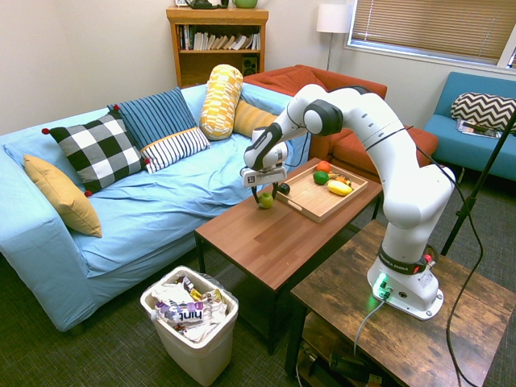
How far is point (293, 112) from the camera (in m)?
1.031
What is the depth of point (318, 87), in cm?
96.6
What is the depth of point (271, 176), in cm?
140.6
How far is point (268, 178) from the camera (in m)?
1.405
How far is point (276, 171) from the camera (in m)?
1.403
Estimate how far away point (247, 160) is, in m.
1.221
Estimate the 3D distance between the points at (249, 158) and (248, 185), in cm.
21.1
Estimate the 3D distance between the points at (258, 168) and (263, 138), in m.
0.129
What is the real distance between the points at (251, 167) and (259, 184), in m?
0.199
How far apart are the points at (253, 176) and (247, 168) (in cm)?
4.2
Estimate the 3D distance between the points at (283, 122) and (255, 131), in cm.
24.2
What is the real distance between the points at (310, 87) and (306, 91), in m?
0.017
